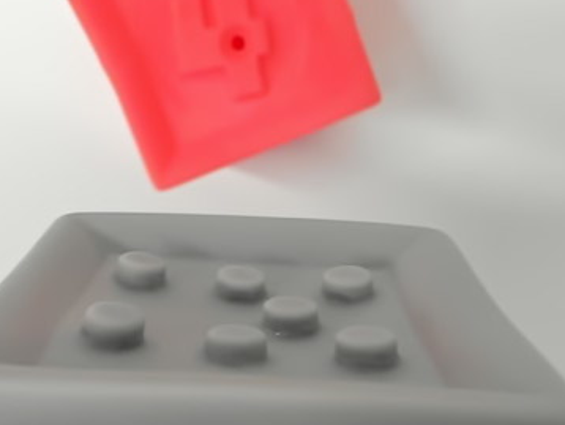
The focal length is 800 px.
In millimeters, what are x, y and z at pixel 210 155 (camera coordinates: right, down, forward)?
(-16, -13, 178)

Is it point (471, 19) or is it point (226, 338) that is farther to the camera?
point (471, 19)

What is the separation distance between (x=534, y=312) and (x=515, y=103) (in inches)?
2.52

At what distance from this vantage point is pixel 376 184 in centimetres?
23.4

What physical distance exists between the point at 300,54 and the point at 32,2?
8.6 centimetres

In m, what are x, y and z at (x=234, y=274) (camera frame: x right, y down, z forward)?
(-0.006, 0.007, 0.093)

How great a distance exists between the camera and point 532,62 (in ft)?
0.742

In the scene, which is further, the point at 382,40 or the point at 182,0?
the point at 382,40

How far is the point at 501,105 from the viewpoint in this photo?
22.9cm

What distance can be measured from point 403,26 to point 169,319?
6.22 inches

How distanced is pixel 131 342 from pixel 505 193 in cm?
17.8

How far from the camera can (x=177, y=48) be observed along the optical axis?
17.5 cm

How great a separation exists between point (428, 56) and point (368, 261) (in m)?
0.132

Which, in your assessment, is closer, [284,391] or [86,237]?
[284,391]

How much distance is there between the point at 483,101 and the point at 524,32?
21 mm

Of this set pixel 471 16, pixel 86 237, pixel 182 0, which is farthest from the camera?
pixel 471 16

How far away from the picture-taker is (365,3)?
22.1 centimetres

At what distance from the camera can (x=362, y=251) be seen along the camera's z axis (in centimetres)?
10.7

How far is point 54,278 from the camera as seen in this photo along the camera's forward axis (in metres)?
0.091

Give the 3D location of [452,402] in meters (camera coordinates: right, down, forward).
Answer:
(0.015, 0.017, 0.070)

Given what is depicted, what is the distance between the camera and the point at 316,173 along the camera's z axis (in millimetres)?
233

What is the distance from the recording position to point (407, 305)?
0.093m

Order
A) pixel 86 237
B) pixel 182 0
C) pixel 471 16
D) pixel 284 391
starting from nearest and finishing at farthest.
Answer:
pixel 284 391 → pixel 86 237 → pixel 182 0 → pixel 471 16
